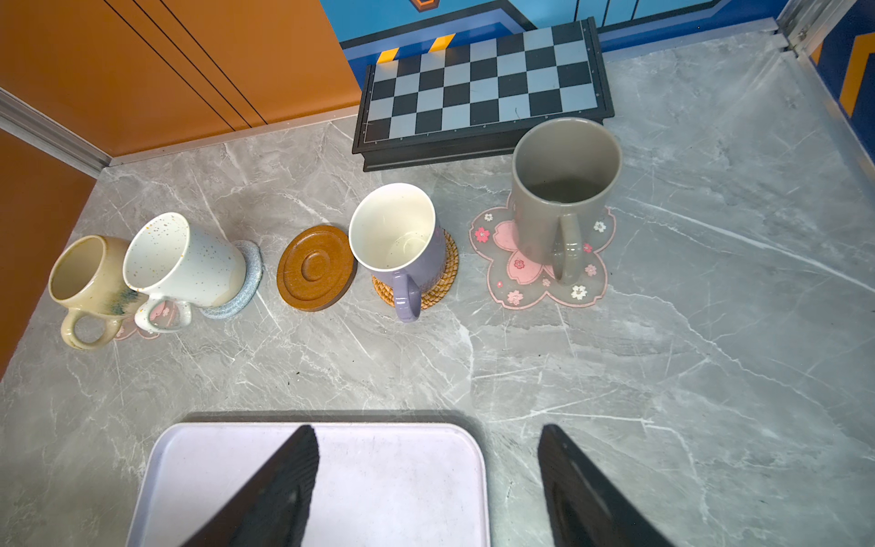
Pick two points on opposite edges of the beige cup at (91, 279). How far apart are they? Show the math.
Actual size ≈ 13.0 cm
Edge pixels: (79, 239), (111, 339)
Size in pixels = sqrt((111 - 79)^2 + (339 - 239)^2) = 105 px
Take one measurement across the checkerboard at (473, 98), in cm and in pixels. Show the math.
Actual size ≈ 31.2 cm
Edge pixels: (358, 123), (603, 71)
Size in pixels = sqrt((603 - 358)^2 + (123 - 71)^2) = 250 px
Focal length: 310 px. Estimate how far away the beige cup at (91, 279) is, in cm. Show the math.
Distance from the camera = focal length * actual size / size in pixels = 310 * 13.0 / 105 = 38.4 cm
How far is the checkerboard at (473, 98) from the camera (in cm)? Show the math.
Distance from the camera = focal length * actual size / size in pixels = 310 * 31.2 / 250 = 38.7 cm
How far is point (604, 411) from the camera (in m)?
0.273
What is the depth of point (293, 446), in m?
0.082
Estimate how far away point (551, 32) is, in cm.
40.2
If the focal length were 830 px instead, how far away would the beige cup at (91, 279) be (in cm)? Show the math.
Distance from the camera = focal length * actual size / size in pixels = 830 * 13.0 / 105 = 102.8 cm
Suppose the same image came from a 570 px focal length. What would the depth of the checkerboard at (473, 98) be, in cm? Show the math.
Distance from the camera = focal length * actual size / size in pixels = 570 * 31.2 / 250 = 71.1 cm
